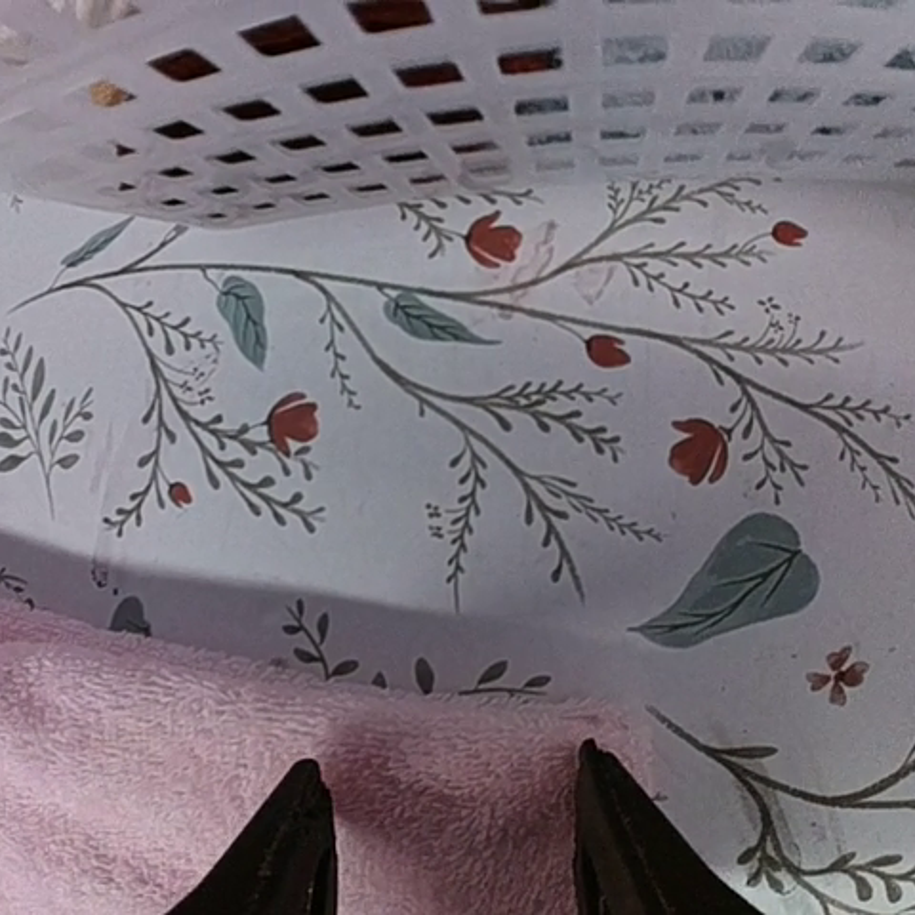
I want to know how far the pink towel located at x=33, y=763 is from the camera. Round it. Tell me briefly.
Its depth is about 4 inches.
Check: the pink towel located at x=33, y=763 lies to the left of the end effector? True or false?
true
